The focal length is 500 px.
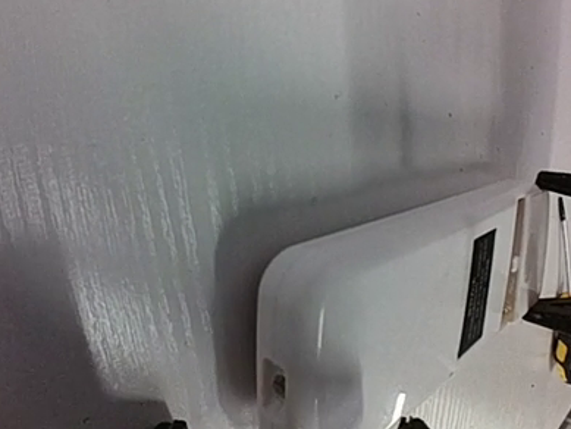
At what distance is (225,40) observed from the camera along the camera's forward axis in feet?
0.288

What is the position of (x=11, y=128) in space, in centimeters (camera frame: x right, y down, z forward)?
(-4.1, -1.2, 6.6)

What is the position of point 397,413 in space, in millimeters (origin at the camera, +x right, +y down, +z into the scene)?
(27, 49, 115)

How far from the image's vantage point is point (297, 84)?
10.2 cm

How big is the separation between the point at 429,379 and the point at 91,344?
8.6 cm

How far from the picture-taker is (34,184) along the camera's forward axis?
7.0 cm

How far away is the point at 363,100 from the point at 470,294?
6.2cm

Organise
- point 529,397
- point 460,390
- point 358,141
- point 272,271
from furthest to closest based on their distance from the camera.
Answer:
1. point 529,397
2. point 460,390
3. point 358,141
4. point 272,271

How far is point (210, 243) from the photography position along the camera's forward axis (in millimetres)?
96

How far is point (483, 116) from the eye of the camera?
160mm

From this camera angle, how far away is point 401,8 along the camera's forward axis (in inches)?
4.71

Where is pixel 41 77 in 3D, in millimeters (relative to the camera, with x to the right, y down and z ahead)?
(-37, -20, 68)

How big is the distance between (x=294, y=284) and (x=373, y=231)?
28mm

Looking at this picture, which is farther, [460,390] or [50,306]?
[460,390]

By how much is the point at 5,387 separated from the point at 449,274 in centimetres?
10.2

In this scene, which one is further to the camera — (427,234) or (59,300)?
(427,234)

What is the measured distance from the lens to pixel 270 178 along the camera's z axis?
0.335ft

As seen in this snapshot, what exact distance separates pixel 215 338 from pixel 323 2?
0.247ft

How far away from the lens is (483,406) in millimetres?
226

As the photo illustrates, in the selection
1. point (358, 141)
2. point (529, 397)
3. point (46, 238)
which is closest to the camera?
point (46, 238)

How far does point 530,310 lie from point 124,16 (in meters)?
0.175

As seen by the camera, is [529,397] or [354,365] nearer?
[354,365]

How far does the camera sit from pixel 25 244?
2.81 inches
